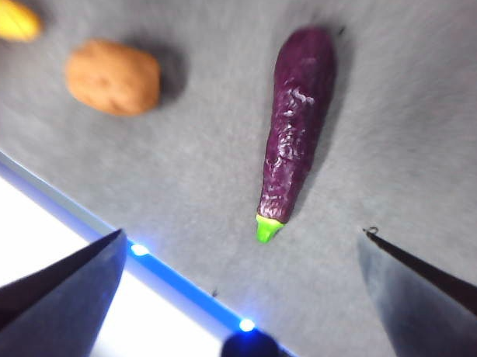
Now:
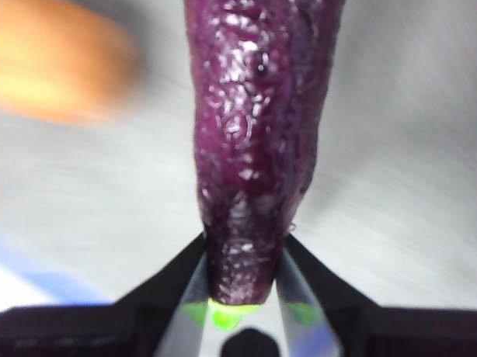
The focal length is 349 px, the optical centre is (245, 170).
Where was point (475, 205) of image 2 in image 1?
[366, 167]
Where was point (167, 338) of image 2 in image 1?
on the gripper
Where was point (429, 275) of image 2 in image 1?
[340, 215]
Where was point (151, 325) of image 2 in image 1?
on the gripper
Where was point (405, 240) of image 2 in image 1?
[324, 192]
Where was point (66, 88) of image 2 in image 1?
[120, 90]
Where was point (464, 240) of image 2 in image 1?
[361, 191]
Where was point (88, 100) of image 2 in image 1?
[132, 97]
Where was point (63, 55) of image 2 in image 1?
[120, 71]
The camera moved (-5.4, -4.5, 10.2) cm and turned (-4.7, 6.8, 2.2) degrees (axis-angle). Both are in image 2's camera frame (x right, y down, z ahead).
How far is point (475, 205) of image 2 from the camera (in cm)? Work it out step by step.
Match in image 1: (366, 167)
Lens distortion: small
Without the rotation = (366, 167) rotated by (4.7, -6.8, -2.2) degrees = (321, 135)
Disparity in x = 321 - 475 = -154 px
Pixels from centre = 321 - 245 = 76 px
Depth = (focal length * move right - pixels from centre * move ahead) / disparity = (349 * (-5.4) - 76 * 10.2) / (-154) = (-1884.6 - 775.2) / (-154) = -2659.8 / (-154) = 17.3 cm
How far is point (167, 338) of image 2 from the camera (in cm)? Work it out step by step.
Match in image 1: it moves with the camera, so can't triangulate
Depth ≈ 7.4 cm
